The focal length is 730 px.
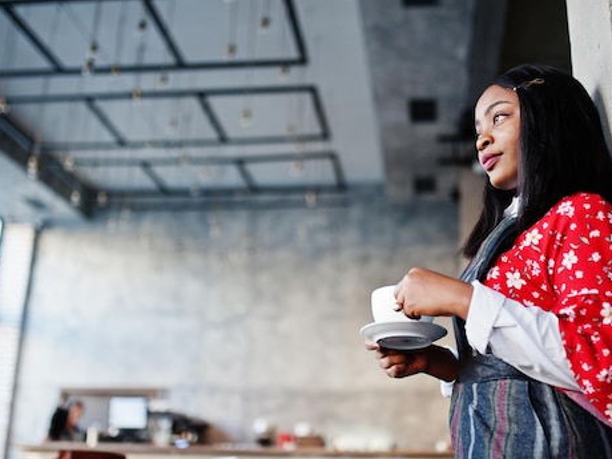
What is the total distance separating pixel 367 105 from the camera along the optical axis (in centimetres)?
823

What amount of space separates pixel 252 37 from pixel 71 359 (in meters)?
5.76

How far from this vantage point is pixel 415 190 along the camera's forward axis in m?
9.34

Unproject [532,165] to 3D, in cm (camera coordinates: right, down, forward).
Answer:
(39, -11, 126)

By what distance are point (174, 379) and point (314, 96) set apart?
14.9ft

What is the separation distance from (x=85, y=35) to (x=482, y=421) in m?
6.85

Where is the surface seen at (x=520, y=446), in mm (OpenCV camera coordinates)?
(320, 323, 1085)

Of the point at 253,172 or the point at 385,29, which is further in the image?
the point at 253,172

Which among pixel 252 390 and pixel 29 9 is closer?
pixel 29 9

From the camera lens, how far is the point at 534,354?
3.48ft

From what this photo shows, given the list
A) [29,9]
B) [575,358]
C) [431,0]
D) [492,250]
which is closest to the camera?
[575,358]

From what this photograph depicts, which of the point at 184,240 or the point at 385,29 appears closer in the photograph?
the point at 385,29

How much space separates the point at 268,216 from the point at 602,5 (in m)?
9.53

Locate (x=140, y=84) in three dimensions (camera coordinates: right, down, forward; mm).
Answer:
(-1796, -1574, 7985)

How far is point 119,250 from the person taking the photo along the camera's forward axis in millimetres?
10951

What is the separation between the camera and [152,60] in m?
7.53

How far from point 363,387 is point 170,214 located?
3892mm

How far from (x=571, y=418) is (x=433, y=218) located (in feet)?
30.5

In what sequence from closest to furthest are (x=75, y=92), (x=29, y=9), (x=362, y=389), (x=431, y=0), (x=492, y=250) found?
(x=492, y=250) → (x=431, y=0) → (x=29, y=9) → (x=75, y=92) → (x=362, y=389)

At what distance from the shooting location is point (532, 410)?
3.60 feet

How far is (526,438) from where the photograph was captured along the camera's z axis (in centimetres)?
109

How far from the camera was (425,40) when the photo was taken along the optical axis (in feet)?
19.5

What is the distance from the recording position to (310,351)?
10.0m
